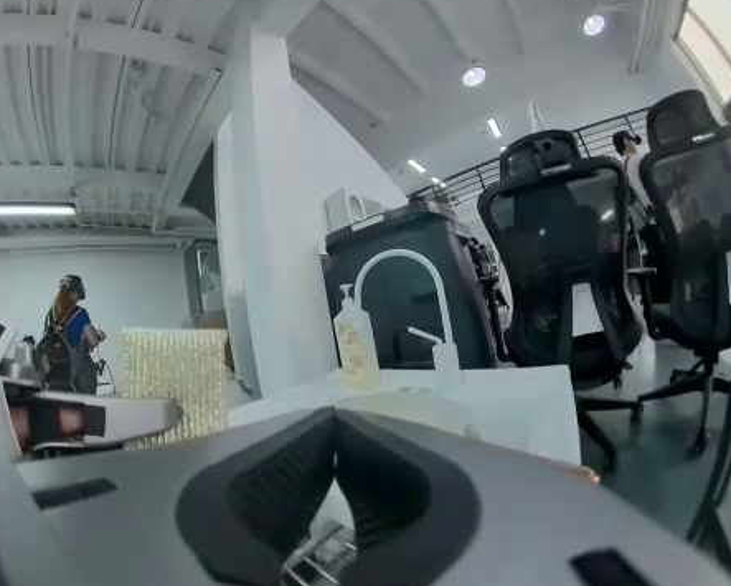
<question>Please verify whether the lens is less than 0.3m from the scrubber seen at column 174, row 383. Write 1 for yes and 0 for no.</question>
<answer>1</answer>
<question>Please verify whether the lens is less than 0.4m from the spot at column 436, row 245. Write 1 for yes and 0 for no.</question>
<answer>0</answer>
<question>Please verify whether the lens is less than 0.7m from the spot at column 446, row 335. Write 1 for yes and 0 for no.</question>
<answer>1</answer>
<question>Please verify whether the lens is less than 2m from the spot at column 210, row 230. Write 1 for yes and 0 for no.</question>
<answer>0</answer>
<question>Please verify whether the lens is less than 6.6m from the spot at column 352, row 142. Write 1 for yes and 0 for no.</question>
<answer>1</answer>
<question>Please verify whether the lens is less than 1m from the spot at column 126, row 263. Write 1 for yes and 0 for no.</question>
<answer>0</answer>
